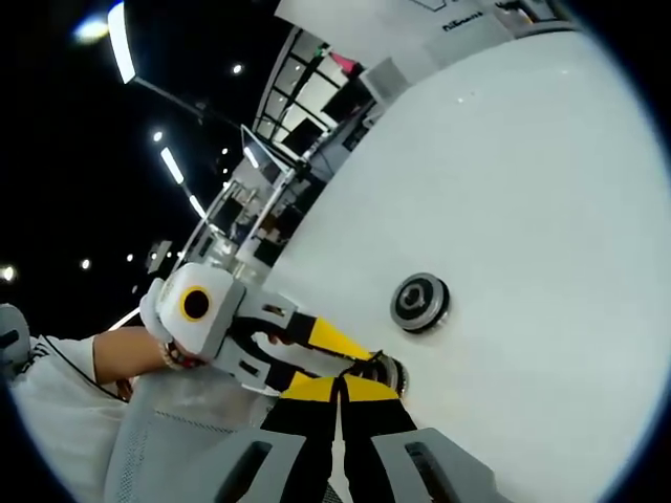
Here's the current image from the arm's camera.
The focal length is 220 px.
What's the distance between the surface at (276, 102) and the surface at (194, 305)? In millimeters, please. About 4452mm.
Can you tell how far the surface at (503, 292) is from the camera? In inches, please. About 4.3in.
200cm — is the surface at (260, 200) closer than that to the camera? Nope.
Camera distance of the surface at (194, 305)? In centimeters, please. About 14.2cm.
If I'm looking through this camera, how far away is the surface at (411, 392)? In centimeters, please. About 12.4cm.
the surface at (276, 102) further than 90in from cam Yep.
